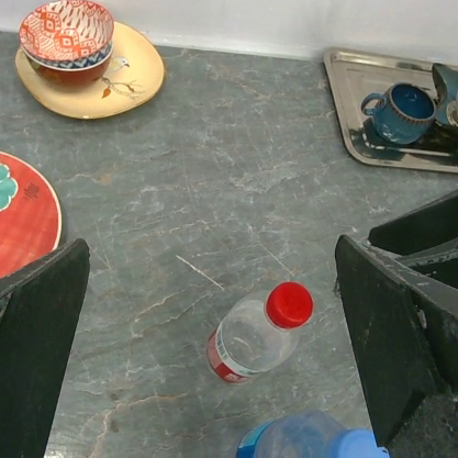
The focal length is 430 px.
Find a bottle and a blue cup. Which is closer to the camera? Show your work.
Bottle: at (256, 337), depth ≈ 33.2 cm
Blue cup: at (402, 114), depth ≈ 61.7 cm
Depths: 33.2 < 61.7
Answer: bottle
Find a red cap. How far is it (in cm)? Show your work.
Pixel: (290, 303)
Opposite edges: (273, 289), (306, 322)
Apparent size = sqrt((306 - 273)^2 + (322 - 289)^2) = 47 px
Real size ≈ 3.2 cm
Depth = focal length * real size / apparent size = 430 * 3.2 / 47 = 29.3 cm
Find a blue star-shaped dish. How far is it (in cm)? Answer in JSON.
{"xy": [448, 79], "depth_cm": 72.3}
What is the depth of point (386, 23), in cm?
73.9
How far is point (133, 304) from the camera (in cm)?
46.1
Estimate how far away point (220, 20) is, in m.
0.700
